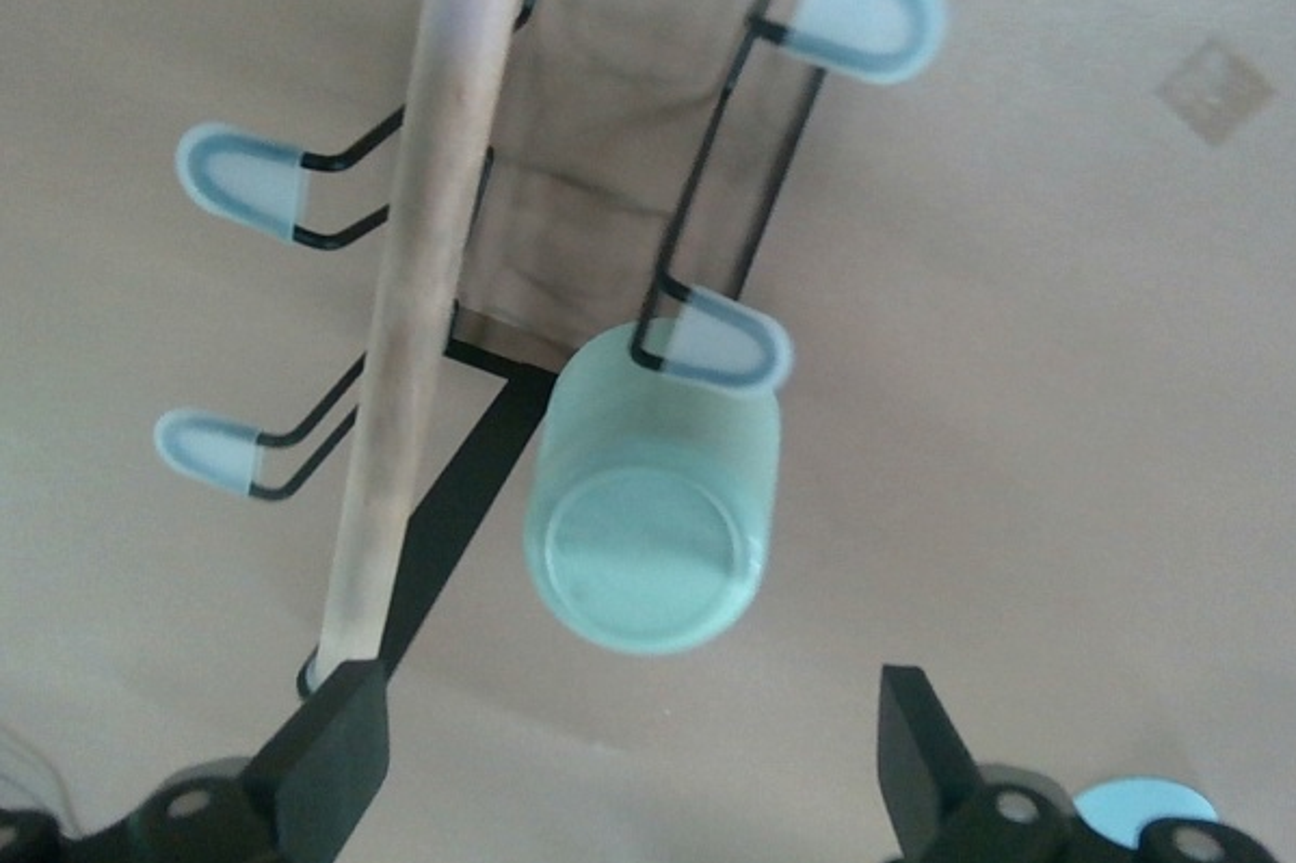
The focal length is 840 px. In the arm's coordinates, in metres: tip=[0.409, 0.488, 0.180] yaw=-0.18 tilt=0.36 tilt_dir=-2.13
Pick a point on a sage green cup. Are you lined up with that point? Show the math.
Sage green cup: at (650, 515)
Going straight down, the gripper lands at: (666, 585)
Offset right in the picture ≈ -0.004 m
Offset up in the picture ≈ 0.017 m
Picture right, in the arm's axes = (cos(yaw), sin(yaw)) = (cos(-0.18), sin(-0.18)) = (0.984, -0.179)
Picture up, in the arm's axes = (-sin(yaw), cos(yaw)) = (0.179, 0.984)
Move = offset right · picture right + offset up · picture up = -0.004 · (0.984, -0.179) + 0.017 · (0.179, 0.984) = (-0.001, 0.017) m
New position = tip + move = (0.409, 0.488) + (-0.001, 0.017) = (0.408, 0.505) m
Length of the move = √((-0.001)² + 0.017²) = 0.017 m
Lined up (within 0.02 m)? 0.017 < 0.02, so yes
